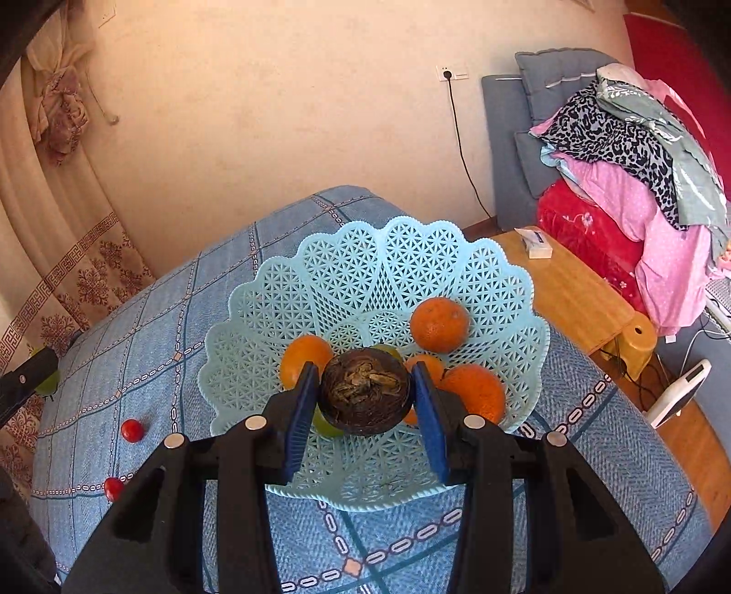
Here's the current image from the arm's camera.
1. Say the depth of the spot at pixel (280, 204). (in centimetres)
~105cm
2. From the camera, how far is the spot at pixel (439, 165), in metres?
~1.17m
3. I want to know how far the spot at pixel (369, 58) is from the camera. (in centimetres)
~80cm
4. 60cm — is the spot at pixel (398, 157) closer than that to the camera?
no
